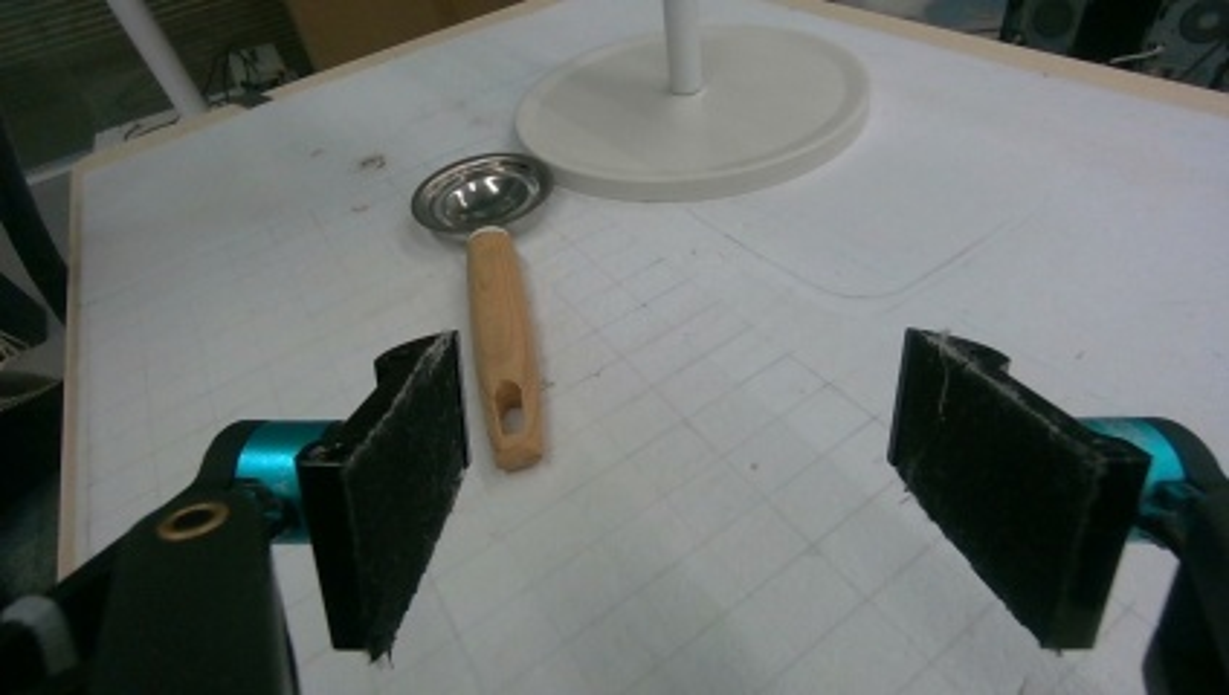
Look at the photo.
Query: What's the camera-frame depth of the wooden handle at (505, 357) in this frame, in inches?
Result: The depth is 8.9 in.
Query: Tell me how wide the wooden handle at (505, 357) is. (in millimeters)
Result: The wooden handle at (505, 357): about 22 mm.
